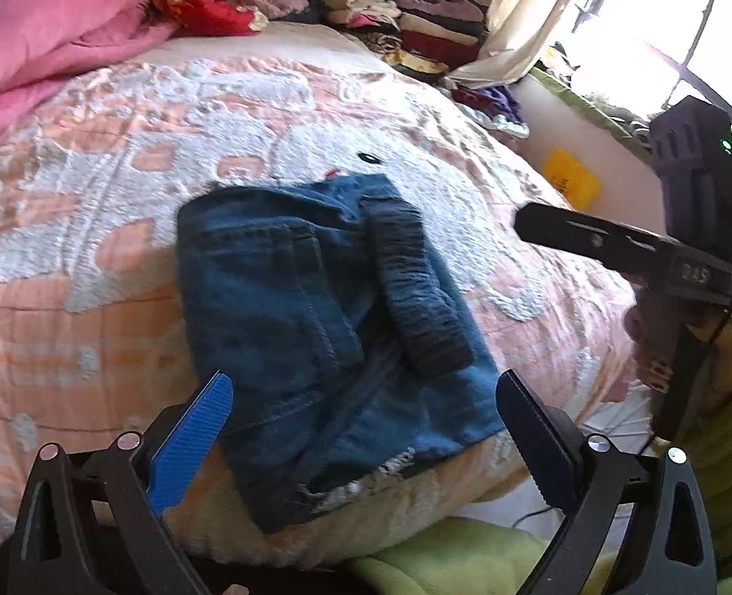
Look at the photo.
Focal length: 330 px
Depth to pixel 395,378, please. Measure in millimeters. 159
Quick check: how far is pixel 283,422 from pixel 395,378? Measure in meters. 0.059
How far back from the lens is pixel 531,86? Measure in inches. 55.7
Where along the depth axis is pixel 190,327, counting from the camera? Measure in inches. 5.9
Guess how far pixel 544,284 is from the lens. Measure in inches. 12.5
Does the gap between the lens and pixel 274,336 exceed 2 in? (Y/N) Y
